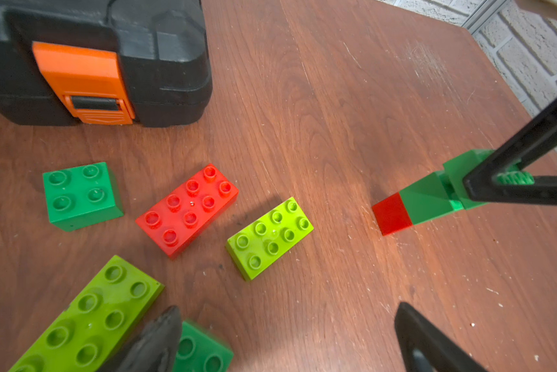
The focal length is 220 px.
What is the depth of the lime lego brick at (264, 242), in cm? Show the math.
True span ≈ 6.5 cm
Edges: (235, 262), (305, 215)
Apparent span = √((305 − 235)² + (262 − 215)²) = 84 px
Distance = focal length × true span / apparent span = 220 × 6.5 / 84 = 17.0 cm
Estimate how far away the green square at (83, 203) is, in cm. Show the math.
True span ≈ 3.6 cm
Edges: (77, 167), (88, 225)
Apparent span = √((88 − 77)² + (225 − 167)²) = 59 px
Distance = focal length × true span / apparent span = 220 × 3.6 / 59 = 13.4 cm
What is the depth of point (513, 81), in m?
0.563
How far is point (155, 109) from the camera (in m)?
0.161
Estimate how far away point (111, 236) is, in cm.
14.9
